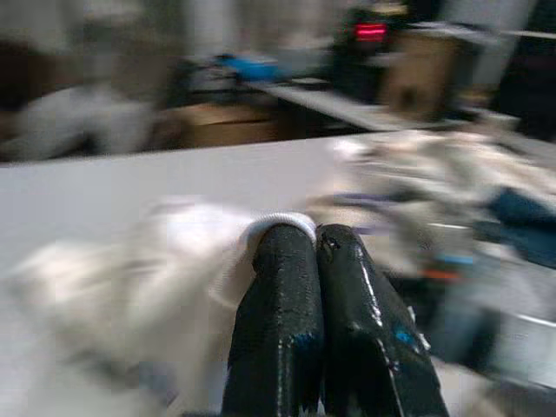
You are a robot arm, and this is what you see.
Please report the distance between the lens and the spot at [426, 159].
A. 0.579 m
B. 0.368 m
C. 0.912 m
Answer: A
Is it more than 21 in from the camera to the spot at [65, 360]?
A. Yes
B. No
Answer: B
